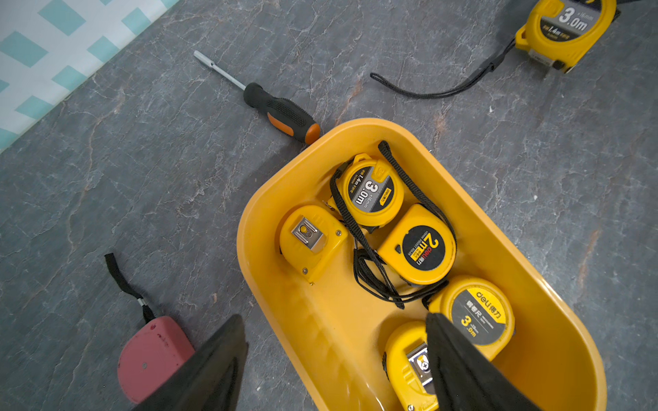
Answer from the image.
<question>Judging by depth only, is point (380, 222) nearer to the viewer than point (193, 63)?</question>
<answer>Yep</answer>
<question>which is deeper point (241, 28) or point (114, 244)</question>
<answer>Point (241, 28)</answer>
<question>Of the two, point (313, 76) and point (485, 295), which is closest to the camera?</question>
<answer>Point (485, 295)</answer>
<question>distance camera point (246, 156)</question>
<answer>10.3 inches</answer>
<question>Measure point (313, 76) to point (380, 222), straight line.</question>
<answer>7.3 inches</answer>
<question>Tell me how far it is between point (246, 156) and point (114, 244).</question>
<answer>6.8 inches</answer>
